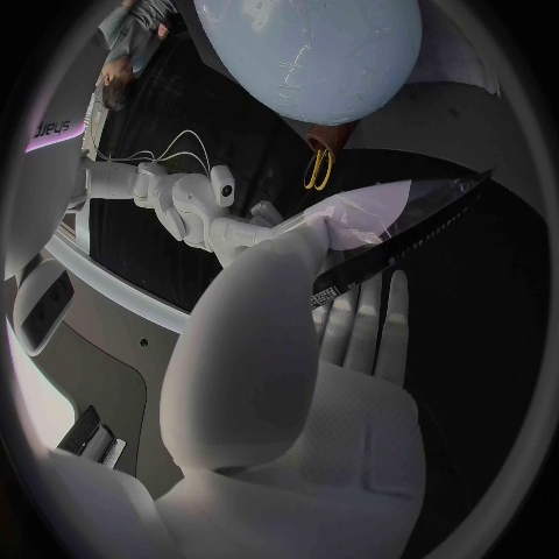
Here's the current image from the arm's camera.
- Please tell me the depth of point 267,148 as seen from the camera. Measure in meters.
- 0.902 meters.
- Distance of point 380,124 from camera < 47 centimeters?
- Yes.
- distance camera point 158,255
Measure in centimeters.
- 112.6 centimeters.
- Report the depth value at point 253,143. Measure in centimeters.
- 86.9 centimeters.
